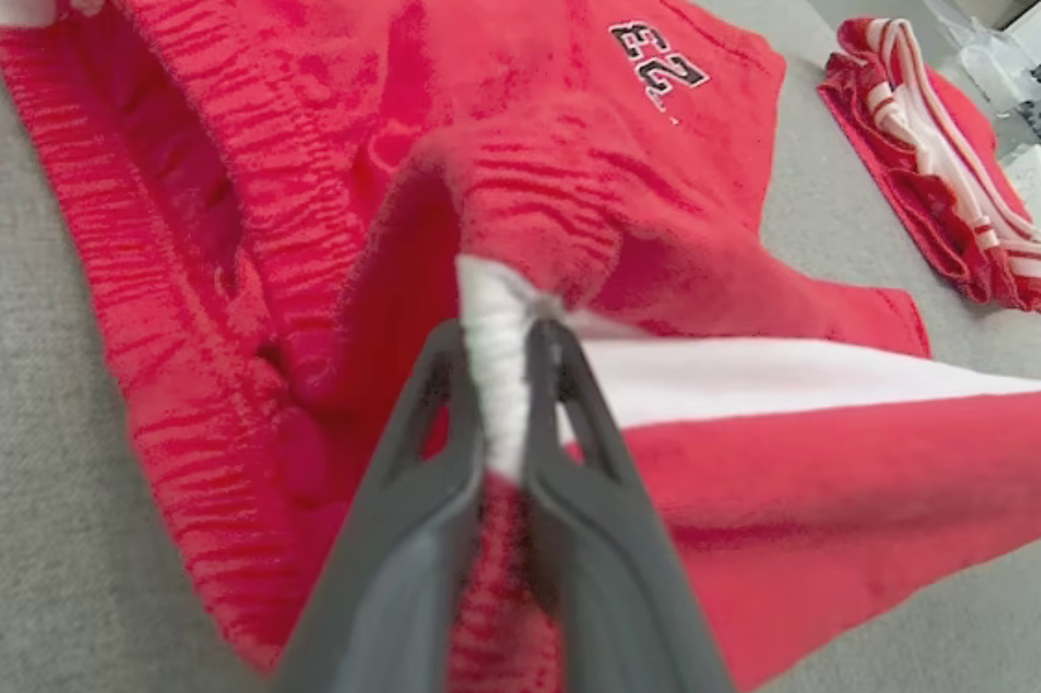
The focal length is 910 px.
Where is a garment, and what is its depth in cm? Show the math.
Position in the image: (912, 122)
Opposite edges: (847, 20), (1034, 311)
Apparent span = sqrt((1034 - 847)^2 + (311 - 20)^2) = 346 px
Physical span: about 18.2 cm
Distance = focal length * physical span / apparent span = 910 * 18.2 / 346 = 47.9 cm
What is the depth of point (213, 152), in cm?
16.8
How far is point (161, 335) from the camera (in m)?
0.154
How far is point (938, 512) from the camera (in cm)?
17.1
